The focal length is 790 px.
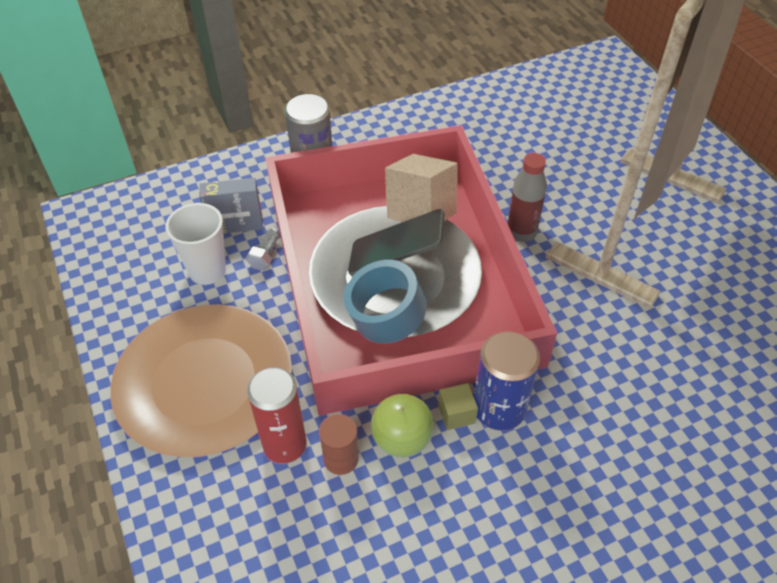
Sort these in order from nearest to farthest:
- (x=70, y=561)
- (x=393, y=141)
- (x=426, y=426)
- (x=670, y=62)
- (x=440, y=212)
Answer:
(x=670, y=62) → (x=426, y=426) → (x=440, y=212) → (x=393, y=141) → (x=70, y=561)

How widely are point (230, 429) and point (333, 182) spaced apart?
0.438 metres

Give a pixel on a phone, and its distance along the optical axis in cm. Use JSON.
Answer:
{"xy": [398, 240], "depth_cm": 107.6}

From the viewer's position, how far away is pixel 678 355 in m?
1.028

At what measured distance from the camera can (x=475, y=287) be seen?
1.070 meters

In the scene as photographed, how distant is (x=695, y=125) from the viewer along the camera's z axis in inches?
41.91

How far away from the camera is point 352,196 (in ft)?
3.970

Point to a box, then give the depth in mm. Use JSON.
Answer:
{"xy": [421, 187], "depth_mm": 1073}

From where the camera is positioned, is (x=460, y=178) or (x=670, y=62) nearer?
(x=670, y=62)

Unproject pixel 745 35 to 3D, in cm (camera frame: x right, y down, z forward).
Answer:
(103.0, -74.0, 228.3)

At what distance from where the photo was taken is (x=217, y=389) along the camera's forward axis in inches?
39.18

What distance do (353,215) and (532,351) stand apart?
386 millimetres

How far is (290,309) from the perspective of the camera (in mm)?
1079

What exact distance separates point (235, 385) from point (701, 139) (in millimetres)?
845

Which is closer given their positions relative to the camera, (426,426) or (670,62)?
(670,62)

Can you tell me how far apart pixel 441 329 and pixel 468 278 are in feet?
0.281

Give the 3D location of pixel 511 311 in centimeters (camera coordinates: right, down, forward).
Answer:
(16.6, 2.7, 107.1)

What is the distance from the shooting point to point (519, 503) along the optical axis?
90.3 cm

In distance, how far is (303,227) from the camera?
1.171m
